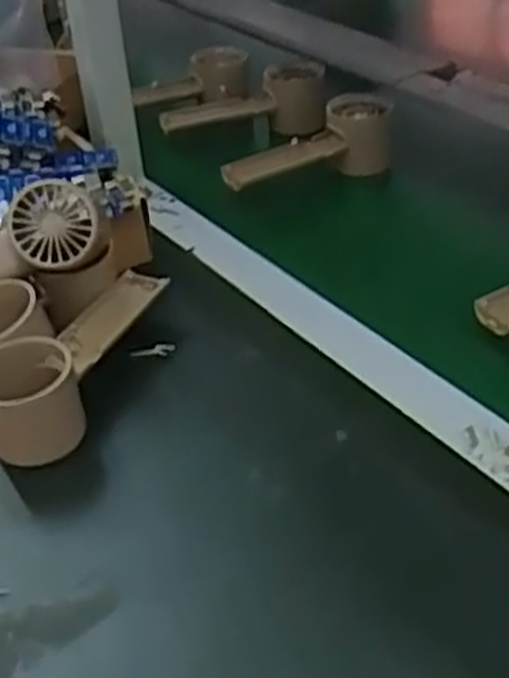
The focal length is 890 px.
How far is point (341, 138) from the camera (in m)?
0.734
